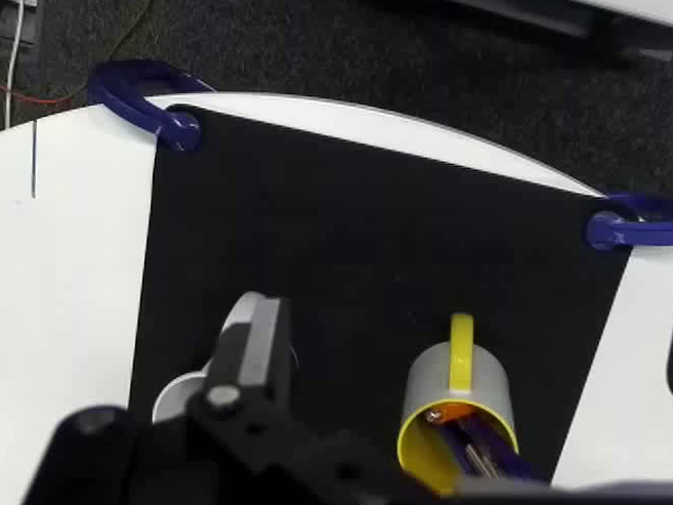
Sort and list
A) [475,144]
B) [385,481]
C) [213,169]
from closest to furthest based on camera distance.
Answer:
[385,481], [475,144], [213,169]

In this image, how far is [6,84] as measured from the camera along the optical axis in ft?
5.02

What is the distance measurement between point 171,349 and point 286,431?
54.1 cm

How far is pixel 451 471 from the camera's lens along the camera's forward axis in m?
0.51

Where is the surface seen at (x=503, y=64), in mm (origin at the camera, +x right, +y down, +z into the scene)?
(289, -327, 1272)

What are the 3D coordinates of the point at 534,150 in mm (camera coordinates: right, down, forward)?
(350, -182, 1304)

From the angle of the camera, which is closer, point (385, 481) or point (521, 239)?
point (385, 481)

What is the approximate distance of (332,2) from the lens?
4.271ft

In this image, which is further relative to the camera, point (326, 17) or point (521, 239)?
point (326, 17)

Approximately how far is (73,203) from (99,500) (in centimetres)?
54.9

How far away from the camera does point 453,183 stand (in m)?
0.54

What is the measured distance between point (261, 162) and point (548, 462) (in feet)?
1.08

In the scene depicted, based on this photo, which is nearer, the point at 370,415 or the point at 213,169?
the point at 213,169

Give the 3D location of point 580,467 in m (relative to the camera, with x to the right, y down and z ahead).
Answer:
(0.196, 0.173, 0.594)

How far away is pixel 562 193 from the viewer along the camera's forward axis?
1.730 feet

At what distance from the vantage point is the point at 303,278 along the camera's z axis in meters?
0.58

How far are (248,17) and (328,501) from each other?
1347 mm

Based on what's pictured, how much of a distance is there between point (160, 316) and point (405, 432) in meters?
0.24

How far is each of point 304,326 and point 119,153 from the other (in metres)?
0.20

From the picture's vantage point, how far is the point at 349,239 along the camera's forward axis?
1.864ft

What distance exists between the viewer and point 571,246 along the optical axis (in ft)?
1.77

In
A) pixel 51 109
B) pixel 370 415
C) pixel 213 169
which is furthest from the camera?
pixel 51 109

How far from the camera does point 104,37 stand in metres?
1.42
